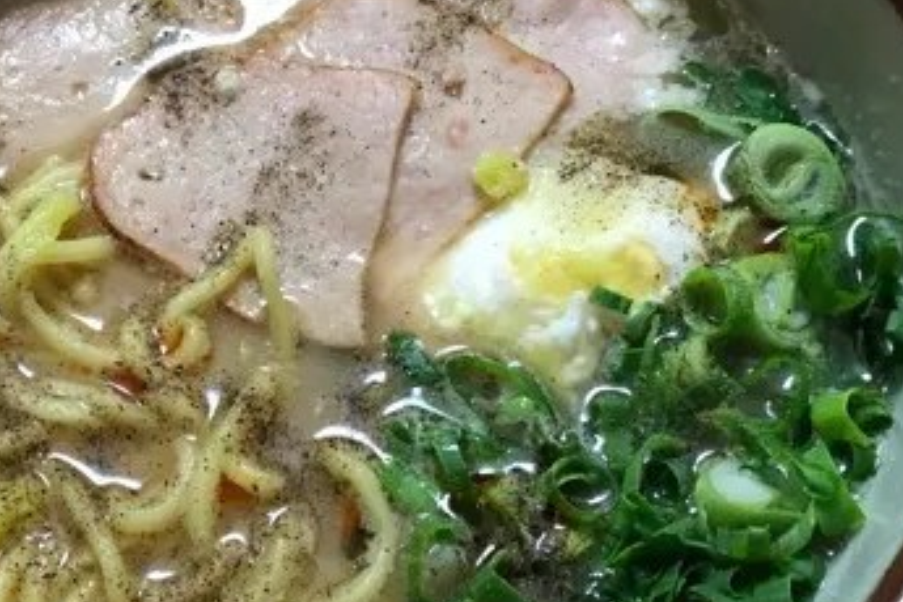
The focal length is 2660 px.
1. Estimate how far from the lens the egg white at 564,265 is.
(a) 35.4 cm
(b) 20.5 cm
(a) 35.4 cm
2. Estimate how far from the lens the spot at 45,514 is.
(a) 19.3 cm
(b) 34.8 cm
(b) 34.8 cm
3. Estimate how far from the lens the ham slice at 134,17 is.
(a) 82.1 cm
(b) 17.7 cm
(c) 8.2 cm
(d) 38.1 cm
(d) 38.1 cm
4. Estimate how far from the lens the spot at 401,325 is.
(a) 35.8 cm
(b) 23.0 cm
(a) 35.8 cm
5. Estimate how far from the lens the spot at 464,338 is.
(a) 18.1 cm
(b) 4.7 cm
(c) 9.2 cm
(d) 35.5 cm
(d) 35.5 cm
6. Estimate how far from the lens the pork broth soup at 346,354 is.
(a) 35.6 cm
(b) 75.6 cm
(a) 35.6 cm
